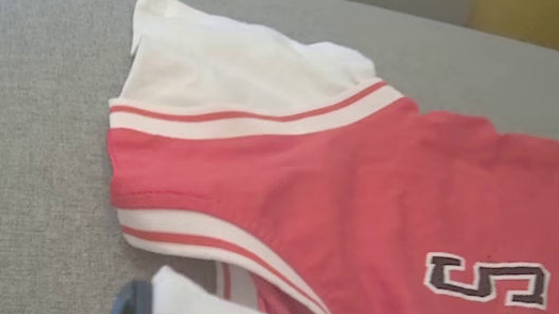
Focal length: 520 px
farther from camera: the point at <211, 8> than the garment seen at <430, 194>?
Yes.

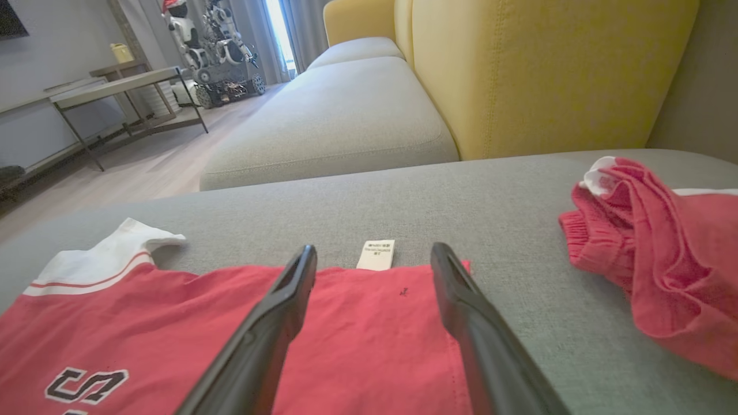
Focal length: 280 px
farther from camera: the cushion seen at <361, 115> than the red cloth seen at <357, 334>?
Yes.

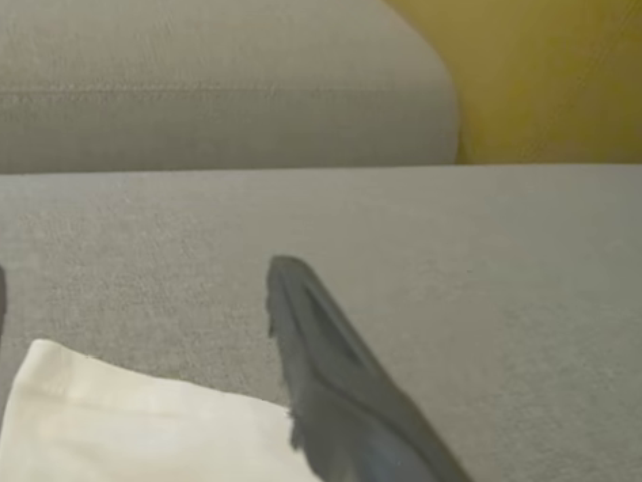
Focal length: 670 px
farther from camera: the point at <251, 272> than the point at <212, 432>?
Yes.

